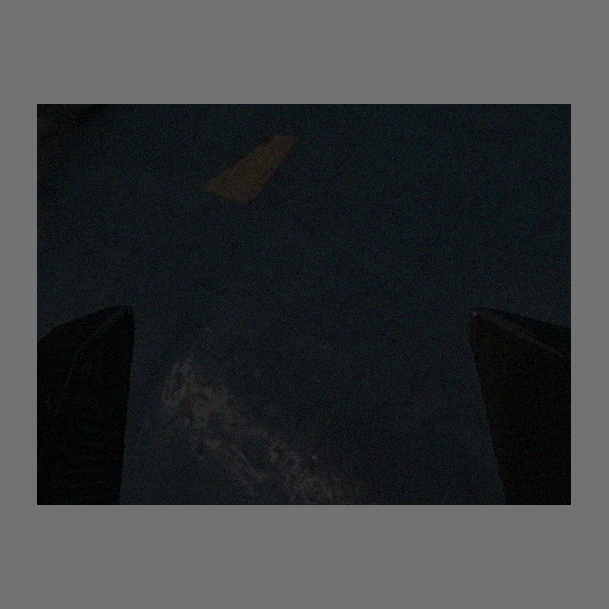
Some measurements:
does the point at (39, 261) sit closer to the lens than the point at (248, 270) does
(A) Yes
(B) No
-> B
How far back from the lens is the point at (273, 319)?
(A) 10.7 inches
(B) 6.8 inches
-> B
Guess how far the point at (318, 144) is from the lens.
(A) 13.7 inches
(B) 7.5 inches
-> B
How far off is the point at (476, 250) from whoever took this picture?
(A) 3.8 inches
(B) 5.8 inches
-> B
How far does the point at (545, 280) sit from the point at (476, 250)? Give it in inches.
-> 0.7 inches
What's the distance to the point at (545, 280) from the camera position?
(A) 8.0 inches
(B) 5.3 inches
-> B
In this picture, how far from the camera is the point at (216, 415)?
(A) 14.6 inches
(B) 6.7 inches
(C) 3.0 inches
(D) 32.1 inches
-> B
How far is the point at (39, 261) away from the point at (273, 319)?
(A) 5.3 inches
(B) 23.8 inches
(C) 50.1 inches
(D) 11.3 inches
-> A
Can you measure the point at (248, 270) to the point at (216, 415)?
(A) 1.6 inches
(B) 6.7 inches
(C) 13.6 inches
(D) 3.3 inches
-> A
